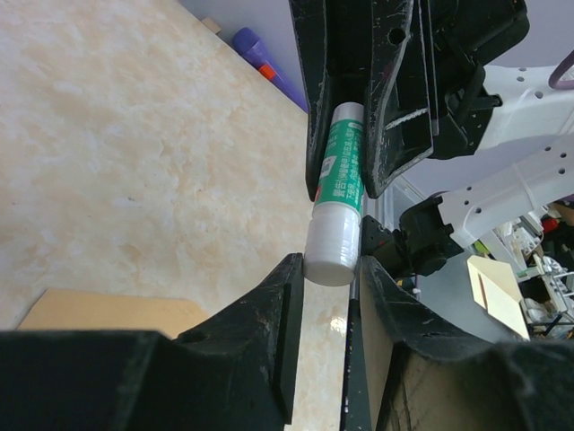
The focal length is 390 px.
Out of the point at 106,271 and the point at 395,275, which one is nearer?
the point at 106,271

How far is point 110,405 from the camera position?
3.2 cm

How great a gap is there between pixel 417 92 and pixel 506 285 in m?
0.890

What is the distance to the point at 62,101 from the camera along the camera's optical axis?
406 millimetres

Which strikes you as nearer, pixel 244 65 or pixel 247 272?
pixel 247 272

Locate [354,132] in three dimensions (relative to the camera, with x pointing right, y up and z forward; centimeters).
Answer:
(3.0, 3.7, 16.9)

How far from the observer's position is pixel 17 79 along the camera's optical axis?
38.7 centimetres

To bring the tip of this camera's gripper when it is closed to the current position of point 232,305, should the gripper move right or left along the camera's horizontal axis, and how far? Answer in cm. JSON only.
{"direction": "left", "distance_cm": 3.0}

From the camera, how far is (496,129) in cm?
32.6

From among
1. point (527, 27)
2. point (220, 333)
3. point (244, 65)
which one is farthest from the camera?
point (244, 65)

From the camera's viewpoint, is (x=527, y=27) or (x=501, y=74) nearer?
(x=527, y=27)

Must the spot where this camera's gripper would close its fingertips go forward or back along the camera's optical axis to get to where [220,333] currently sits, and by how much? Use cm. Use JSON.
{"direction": "back", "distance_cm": 7.2}

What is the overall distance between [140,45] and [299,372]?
17.69 inches

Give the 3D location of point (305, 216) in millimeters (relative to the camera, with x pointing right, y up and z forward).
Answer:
(28, -2, 565)

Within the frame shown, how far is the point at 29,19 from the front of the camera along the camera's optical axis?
431 millimetres

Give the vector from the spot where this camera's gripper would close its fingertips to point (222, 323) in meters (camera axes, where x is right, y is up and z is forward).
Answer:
(-0.030, -0.003, -0.065)

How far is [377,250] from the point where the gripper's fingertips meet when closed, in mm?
464

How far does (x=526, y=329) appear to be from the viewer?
0.921 m

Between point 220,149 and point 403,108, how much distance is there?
0.348m

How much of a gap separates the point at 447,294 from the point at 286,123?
0.442 meters

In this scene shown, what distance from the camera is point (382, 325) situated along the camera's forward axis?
8.0cm

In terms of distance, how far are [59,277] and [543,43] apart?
0.738 metres

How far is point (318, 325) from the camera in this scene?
47.6 cm

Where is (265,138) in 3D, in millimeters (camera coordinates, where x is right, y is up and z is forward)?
(-32, 116, 597)

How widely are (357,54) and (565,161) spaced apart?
359mm

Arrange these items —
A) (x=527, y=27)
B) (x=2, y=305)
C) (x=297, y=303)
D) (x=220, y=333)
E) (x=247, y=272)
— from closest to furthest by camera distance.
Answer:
(x=220, y=333) → (x=297, y=303) → (x=527, y=27) → (x=2, y=305) → (x=247, y=272)

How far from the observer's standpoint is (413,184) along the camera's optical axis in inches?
34.01
